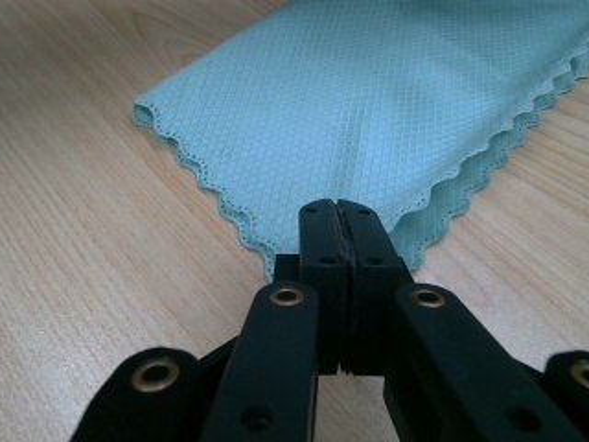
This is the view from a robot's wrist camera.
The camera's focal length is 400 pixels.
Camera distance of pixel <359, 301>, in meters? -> About 0.076 m.
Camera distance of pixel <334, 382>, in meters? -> About 0.103 m.
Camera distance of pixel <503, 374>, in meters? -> About 0.053 m.
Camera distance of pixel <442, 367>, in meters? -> About 0.054 m.
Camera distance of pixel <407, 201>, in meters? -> About 0.121 m.
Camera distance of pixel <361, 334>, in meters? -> About 0.077 m.
